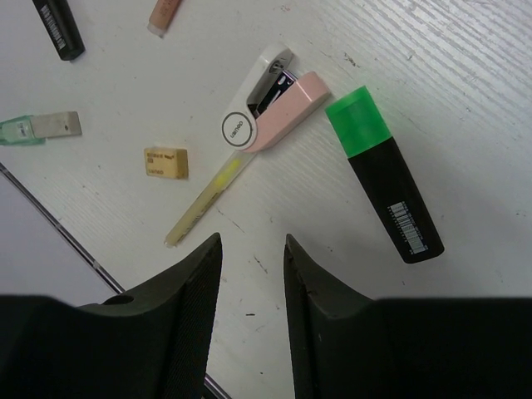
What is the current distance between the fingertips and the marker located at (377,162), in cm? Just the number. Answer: 8
